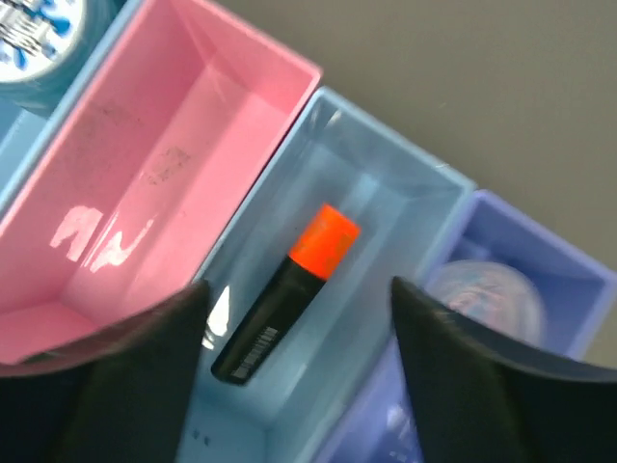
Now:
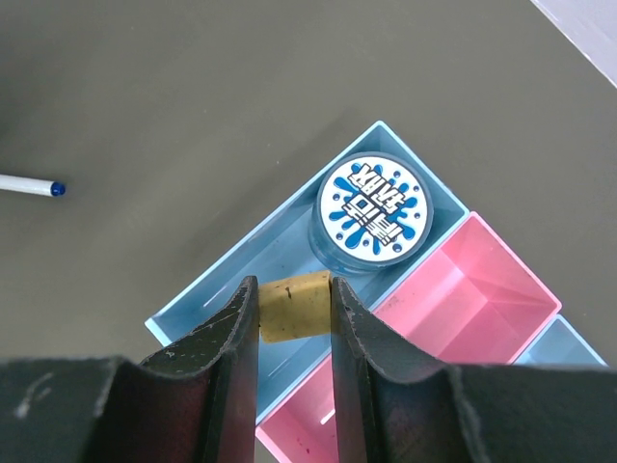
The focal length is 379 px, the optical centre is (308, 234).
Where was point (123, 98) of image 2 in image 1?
out of view
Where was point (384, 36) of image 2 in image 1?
out of view
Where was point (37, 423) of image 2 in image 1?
on the gripper
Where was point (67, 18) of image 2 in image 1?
out of view
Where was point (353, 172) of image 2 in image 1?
out of view
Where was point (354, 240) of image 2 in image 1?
out of view
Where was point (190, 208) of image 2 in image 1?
out of view
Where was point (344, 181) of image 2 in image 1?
out of view
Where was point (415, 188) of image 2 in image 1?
out of view
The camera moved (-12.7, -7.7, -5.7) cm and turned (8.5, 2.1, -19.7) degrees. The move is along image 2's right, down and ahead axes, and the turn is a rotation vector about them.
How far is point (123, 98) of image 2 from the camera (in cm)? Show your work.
In image 1: out of view, so can't triangulate
Depth by eye ≈ 27.2 cm
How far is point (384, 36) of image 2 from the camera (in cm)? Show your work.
In image 1: out of view, so can't triangulate
Depth by eye ≈ 30.0 cm
